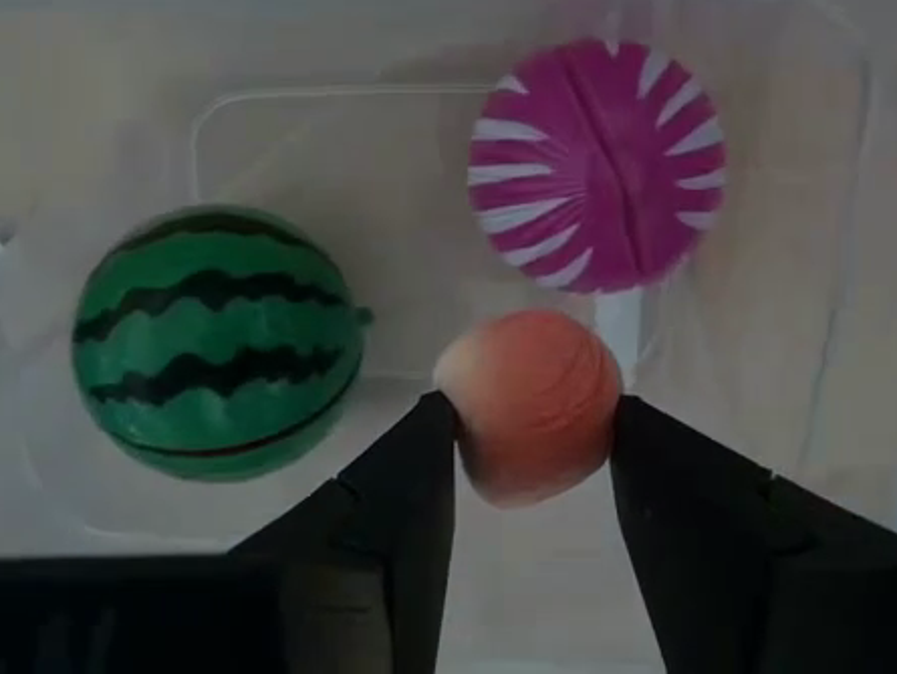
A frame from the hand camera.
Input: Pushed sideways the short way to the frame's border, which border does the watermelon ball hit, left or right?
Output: left
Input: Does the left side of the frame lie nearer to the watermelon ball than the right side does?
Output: yes
